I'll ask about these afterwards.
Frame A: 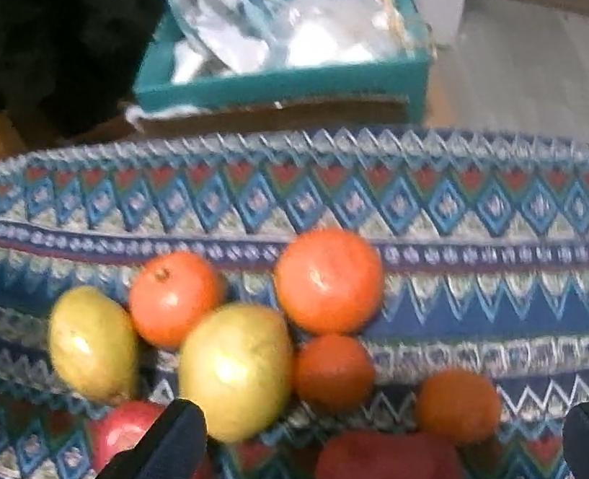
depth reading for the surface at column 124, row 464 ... 3.2 inches.
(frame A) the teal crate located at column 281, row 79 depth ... 18.7 inches.
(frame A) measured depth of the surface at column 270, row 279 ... 12.3 inches.
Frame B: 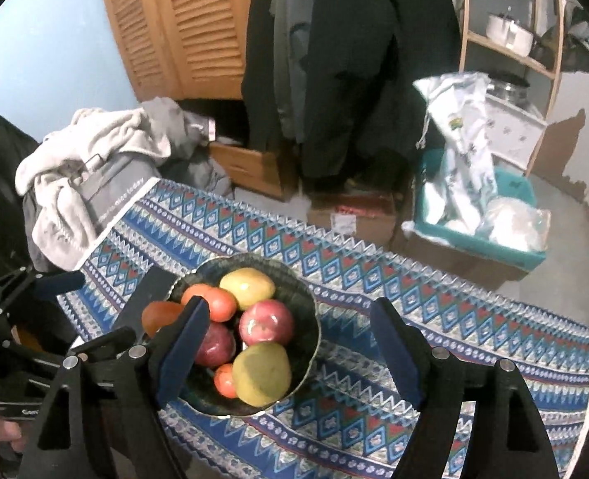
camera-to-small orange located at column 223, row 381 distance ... 10.7 inches.
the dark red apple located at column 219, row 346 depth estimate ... 11.6 inches.
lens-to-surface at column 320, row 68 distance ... 15.8 inches.
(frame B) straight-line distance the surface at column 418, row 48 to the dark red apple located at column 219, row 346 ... 24.3 inches.
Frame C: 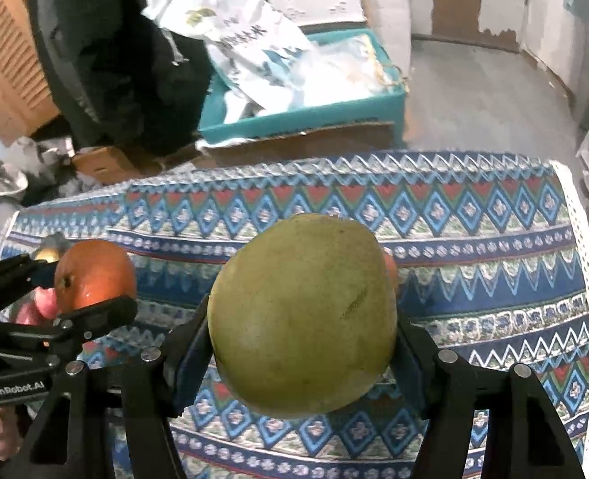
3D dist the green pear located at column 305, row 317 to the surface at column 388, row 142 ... 17.8 inches.
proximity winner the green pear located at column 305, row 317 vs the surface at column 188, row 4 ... The green pear located at column 305, row 317.
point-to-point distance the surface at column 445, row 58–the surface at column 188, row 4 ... 46.7 inches.
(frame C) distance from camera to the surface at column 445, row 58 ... 38.0 inches.
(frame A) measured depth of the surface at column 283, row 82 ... 18.8 inches.
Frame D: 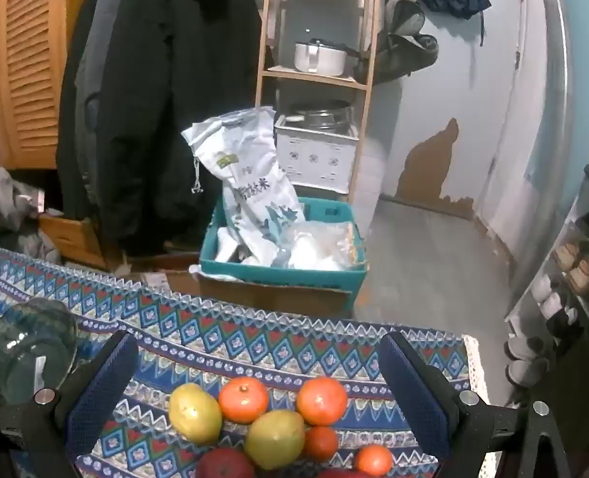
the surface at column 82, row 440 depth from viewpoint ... 2.1 inches.
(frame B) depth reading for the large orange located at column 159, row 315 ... 11.3 inches.
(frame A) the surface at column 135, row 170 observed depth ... 14.4 inches.
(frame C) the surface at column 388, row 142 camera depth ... 17.8 inches.
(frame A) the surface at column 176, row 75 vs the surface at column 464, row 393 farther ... The surface at column 176, row 75.
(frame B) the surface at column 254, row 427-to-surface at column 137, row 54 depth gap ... 16.2 inches.
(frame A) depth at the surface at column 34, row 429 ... 10.2 inches.
